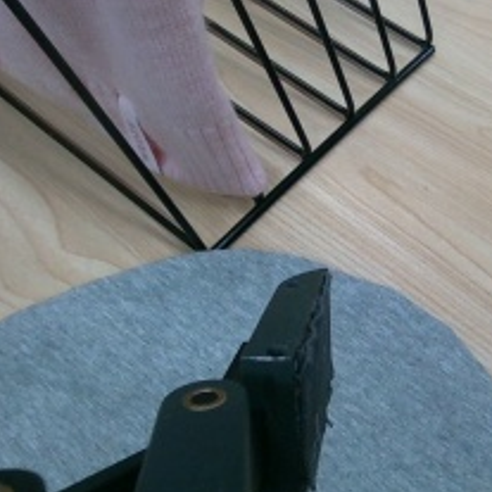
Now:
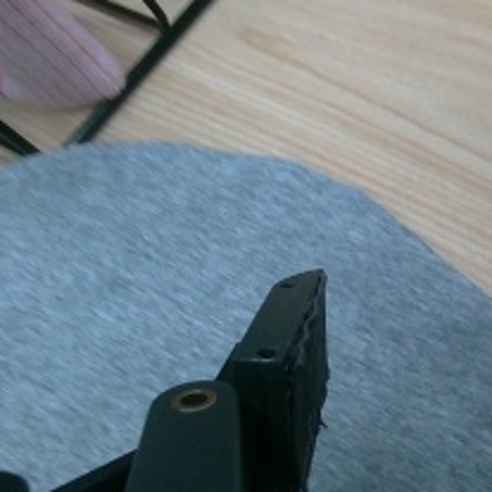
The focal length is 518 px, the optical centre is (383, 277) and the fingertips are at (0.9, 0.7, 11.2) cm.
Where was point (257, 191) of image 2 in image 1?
[372, 312]
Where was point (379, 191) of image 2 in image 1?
[458, 326]
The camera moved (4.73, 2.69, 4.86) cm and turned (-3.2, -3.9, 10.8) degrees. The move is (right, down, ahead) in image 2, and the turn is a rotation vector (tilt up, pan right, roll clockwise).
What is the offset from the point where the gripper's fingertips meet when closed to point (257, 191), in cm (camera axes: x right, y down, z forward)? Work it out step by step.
In image 1: (372, 312)
Lens distortion: small
Without the rotation = (372, 312) rotated by (3.2, 3.9, -10.8) degrees = (411, 281)
Shift in x = 411 - 257 = 154 px
Pixels from centre = 411 - 383 = 28 px
Depth = (focal length × move right - pixels from centre × move ahead) / shift = (518 × 4.73 - 28 × 4.86) / 154 = (2450.14 - 136.08) / 154 = 2314.06 / 154 = 15.0 cm
Right of the camera = (x - centre x) × depth / focal length = (257 - 383) × 15.0 / 518 = -3.6 cm
Down from the camera = (y - centre y) × depth / focal length = (191 - 277) × 15.0 / 518 = -2.5 cm
Offset = (right, down, depth) - fingertips = (-3.6, -2.5, 15.0) - (0.9, 0.7, 11.2) = (-4.5, -3.2, 3.8) cm
Between the fingers? no
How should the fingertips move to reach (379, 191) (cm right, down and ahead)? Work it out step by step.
In image 1: (458, 326)
Lens distortion: small
Without the rotation = (458, 326) rotated by (3.2, 3.9, -10.8) degrees = (499, 279)
Shift in x = 499 - 379 = 120 px
Pixels from centre = 499 - 383 = 116 px
Depth = (focal length × move right - pixels from centre × move ahead) / shift = (518 × 4.73 - 116 × 4.86) / 120 = (2450.14 - 563.76) / 120 = 1886.38 / 120 = 15.7 cm
Right of the camera = (x - centre x) × depth / focal length = (379 - 383) × 15.7 / 518 = -0.1 cm
Down from the camera = (y - centre y) × depth / focal length = (191 - 277) × 15.7 / 518 = -2.6 cm
Offset = (right, down, depth) - fingertips = (-0.1, -2.6, 15.7) - (0.9, 0.7, 11.2) = (-1.0, -3.3, 4.5) cm
Between the fingers? no
